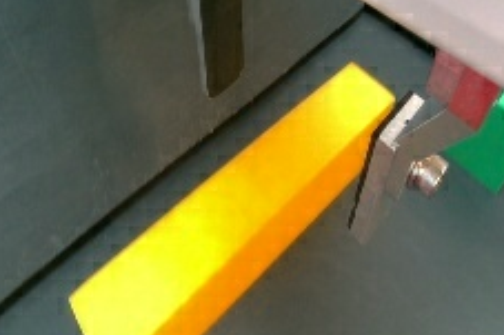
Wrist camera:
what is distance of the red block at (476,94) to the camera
9.0 centimetres
